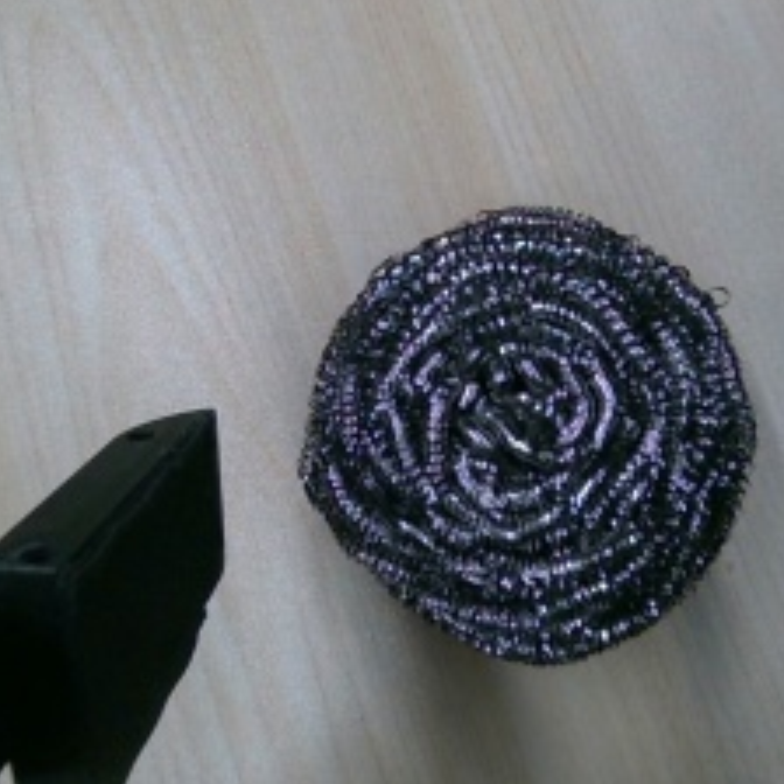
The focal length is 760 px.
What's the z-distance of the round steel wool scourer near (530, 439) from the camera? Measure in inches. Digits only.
3.5
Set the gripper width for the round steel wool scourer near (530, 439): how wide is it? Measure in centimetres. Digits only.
5.4
